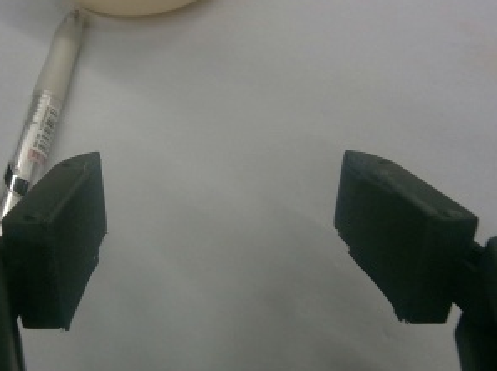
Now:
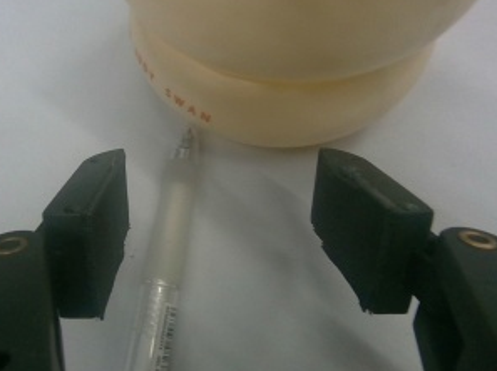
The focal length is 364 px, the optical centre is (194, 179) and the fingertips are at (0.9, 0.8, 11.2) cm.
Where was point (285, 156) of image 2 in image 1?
[152, 25]
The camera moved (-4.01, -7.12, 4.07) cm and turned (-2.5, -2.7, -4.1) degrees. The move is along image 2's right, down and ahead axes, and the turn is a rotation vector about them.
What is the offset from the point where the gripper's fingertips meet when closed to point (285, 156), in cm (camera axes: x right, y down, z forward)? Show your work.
Match in image 1: (152, 25)
Lens distortion: small
With the camera's turn undone = (152, 25) rotated by (2.5, 2.7, 4.1) degrees = (180, 4)
Disparity in y = 4 - 156 = -152 px
Pixels from centre = 4 - 179 = -175 px
Depth = (focal length · move down - pixels from centre · move ahead) / disparity = (364 · (-7.12) - (-175) · 4.07) / (-152) = (-2591.68 - (-712.25)) / (-152) = -1879.43 / (-152) = 12.4 cm
Right of the camera = (x - centre x) · depth / focal length = (285 - 194) · 12.4 / 364 = 3.1 cm
Down from the camera = (y - centre y) · depth / focal length = (156 - 179) · 12.4 / 364 = -0.8 cm
From the fingertips = (right, down, depth) - fingertips = (3.1, -0.8, 12.4) - (0.9, 0.8, 11.2) = (2.2, -1.6, 1.2) cm
If I closed now, would that point be between the fingertips? no
